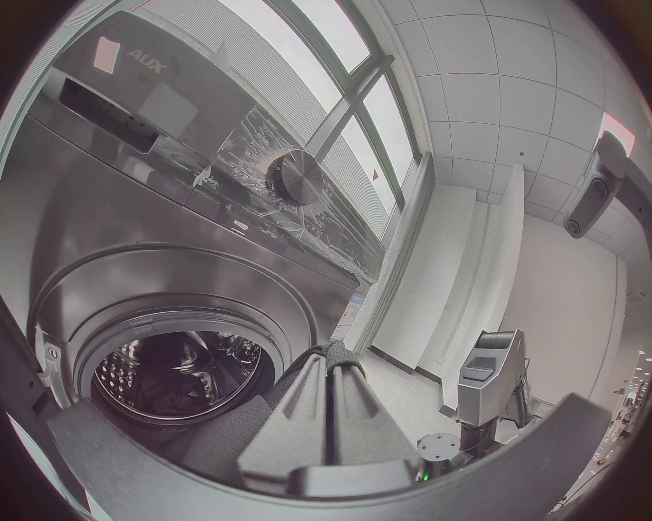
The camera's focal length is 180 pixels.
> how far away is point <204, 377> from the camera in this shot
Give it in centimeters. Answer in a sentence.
The camera is separated from point <204, 377> by 39cm.
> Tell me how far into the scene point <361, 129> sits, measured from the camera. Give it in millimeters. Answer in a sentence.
The range from the camera to point <361, 129> is 1250mm.
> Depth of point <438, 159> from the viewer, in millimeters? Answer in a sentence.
From where the picture was taken, point <438, 159> is about 2007mm away.
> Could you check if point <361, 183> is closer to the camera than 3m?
yes
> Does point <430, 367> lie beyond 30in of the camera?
yes
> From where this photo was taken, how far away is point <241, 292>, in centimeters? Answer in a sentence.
The z-distance from the camera to point <241, 292> is 18cm.
